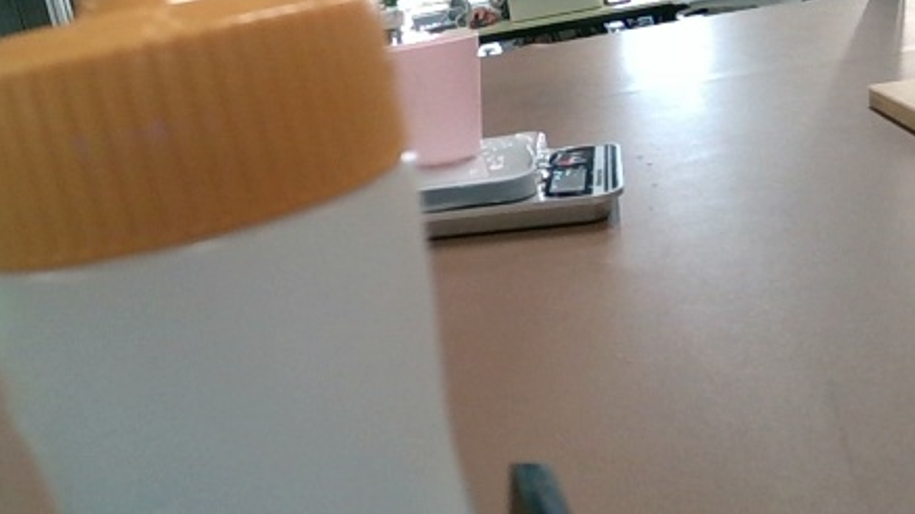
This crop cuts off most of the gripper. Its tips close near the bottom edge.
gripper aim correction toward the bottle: left: 1cm, up: 7cm
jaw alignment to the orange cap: left: 1cm, up: 8cm
